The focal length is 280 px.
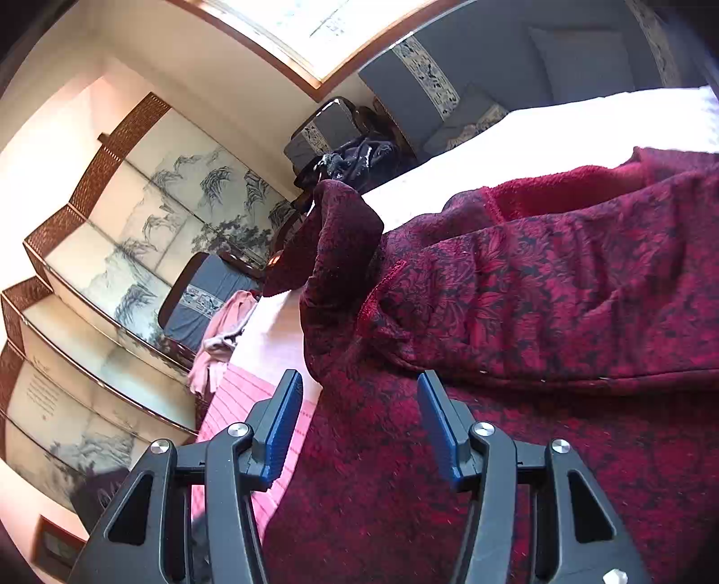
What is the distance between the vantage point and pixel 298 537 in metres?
0.15

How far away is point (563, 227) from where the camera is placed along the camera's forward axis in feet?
0.44

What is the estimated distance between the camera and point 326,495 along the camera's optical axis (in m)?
0.16

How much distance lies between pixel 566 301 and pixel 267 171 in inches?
79.51

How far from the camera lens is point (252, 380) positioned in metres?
0.39

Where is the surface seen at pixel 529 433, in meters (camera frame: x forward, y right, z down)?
(0.108, 0.085, 0.064)

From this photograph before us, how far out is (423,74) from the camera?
0.80 m

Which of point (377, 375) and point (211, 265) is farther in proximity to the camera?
point (211, 265)

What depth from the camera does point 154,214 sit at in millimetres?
1387

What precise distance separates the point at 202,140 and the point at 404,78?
1.40m

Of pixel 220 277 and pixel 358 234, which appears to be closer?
pixel 358 234

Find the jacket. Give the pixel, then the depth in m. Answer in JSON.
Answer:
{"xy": [561, 279], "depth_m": 0.121}

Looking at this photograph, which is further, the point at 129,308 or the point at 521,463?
the point at 129,308

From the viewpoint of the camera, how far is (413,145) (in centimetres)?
109.4

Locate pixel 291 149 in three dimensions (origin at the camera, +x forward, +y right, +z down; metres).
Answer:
(1.433, -0.399, -0.927)

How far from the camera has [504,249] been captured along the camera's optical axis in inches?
6.33

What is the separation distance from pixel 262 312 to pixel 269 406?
1.517ft

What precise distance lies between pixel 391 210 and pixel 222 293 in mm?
1267

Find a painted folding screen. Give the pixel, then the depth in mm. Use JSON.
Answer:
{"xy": [134, 224], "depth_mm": 1318}
